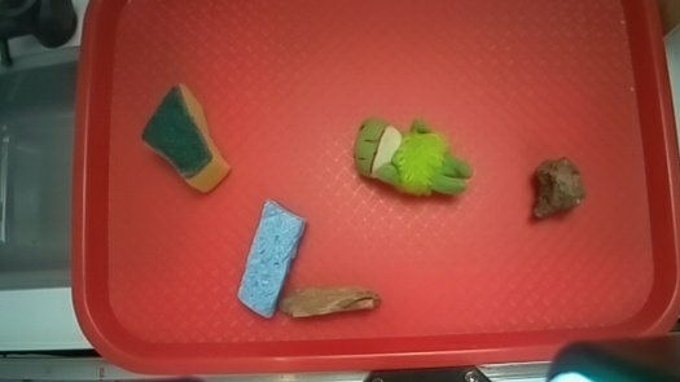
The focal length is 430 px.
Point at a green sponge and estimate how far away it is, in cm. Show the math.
Position in the image: (184, 136)
Endpoints: (158, 107), (226, 175)
Size in pixels = √((226 − 158)² + (175 − 107)²) = 96 px
Physical size ≈ 5.7 cm
Distance from the camera = focal length × physical size ÷ size in pixels = 430 × 5.7 ÷ 96 = 25.5 cm
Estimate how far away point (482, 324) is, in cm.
27.8
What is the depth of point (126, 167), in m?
0.282
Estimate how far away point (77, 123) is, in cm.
27.0
